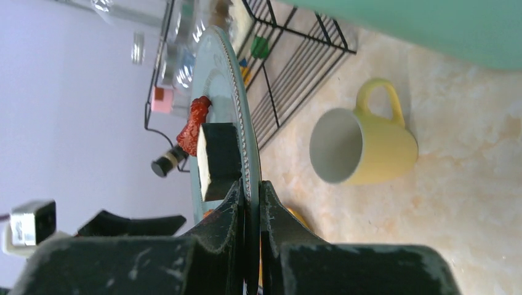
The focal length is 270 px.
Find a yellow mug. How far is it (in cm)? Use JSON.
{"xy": [363, 144], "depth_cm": 24.5}
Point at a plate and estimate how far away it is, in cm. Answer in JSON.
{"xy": [218, 83], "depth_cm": 20.7}
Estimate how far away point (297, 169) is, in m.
0.503
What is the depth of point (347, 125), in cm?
29.5
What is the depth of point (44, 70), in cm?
67.1
